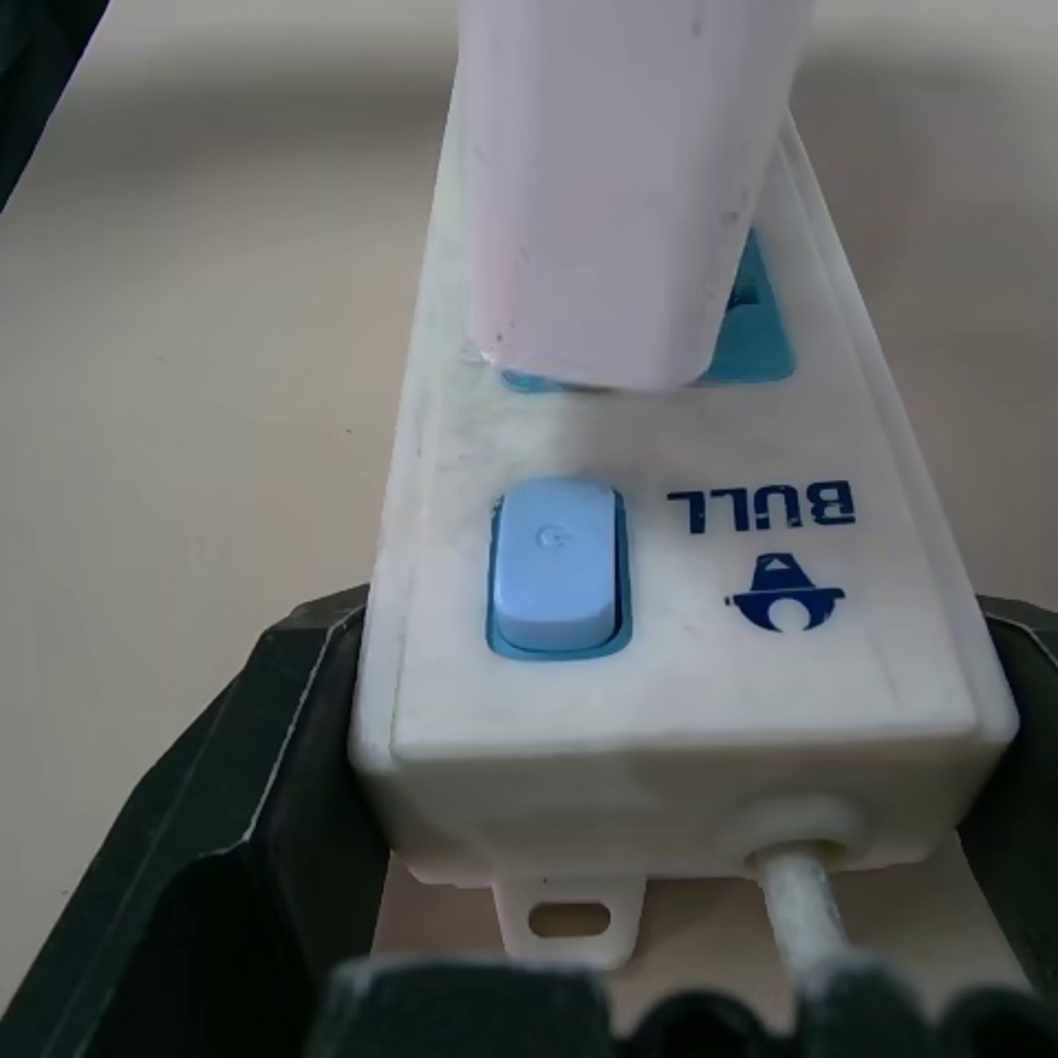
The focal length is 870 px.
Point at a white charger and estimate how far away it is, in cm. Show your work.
Pixel: (633, 179)
Edges: (466, 196), (761, 196)
Apparent size = 761 - 466 = 295 px
Actual size: about 2.6 cm
Depth = focal length * actual size / apparent size = 870 * 2.6 / 295 = 7.7 cm
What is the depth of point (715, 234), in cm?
7.6
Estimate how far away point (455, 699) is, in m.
0.072
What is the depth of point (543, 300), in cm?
8.2
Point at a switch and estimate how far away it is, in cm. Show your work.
Pixel: (552, 569)
Edges: (494, 564), (616, 564)
Apparent size = 616 - 494 = 122 px
Actual size: about 1.1 cm
Depth = focal length * actual size / apparent size = 870 * 1.1 / 122 = 7.8 cm
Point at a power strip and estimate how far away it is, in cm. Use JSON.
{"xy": [677, 620], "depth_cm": 7.6}
